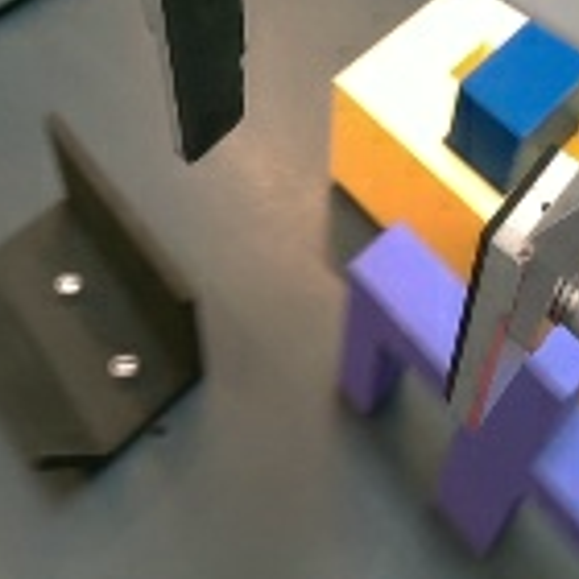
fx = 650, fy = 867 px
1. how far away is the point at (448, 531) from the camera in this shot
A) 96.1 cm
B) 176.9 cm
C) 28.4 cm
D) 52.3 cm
C) 28.4 cm
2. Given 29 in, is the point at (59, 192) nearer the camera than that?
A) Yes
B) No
A) Yes
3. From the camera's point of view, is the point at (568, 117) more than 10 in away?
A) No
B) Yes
B) Yes
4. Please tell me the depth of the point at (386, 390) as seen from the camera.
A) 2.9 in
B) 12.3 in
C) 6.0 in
B) 12.3 in
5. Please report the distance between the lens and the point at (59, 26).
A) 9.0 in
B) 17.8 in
B) 17.8 in
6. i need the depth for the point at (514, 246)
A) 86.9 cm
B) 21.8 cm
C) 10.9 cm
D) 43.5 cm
C) 10.9 cm
